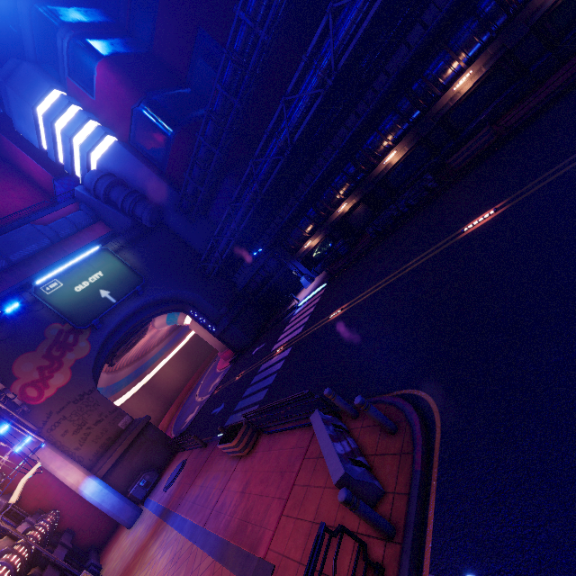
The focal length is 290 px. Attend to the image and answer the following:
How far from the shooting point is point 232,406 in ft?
66.6

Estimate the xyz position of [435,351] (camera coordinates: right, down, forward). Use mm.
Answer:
(3638, 1569, 7121)

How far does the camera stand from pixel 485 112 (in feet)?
52.6

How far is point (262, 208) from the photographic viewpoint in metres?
26.6

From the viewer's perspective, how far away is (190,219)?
34.4 m

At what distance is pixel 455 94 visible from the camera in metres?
15.9

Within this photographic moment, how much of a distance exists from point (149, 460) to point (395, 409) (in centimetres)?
2465

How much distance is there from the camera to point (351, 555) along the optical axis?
493 centimetres

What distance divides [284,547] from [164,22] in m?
45.2

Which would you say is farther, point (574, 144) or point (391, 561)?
point (574, 144)

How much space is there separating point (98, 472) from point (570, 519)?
2752cm

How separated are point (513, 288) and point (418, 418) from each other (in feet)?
11.9

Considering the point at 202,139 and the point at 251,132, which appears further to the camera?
the point at 251,132

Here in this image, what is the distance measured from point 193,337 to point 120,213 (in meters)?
46.6

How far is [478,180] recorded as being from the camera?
41.2ft

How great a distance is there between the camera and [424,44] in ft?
45.9

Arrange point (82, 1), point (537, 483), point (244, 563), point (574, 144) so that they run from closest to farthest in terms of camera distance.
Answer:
point (537, 483) < point (244, 563) < point (574, 144) < point (82, 1)

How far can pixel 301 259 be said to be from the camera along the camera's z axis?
92.2ft

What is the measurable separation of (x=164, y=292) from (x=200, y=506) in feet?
76.7

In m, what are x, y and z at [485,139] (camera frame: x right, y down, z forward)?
(9.38, -7.03, 13.68)

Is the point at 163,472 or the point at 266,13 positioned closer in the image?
the point at 266,13

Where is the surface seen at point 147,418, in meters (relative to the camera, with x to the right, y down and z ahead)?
(-12.02, 11.10, 24.58)

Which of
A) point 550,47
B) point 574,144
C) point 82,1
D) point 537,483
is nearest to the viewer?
point 537,483
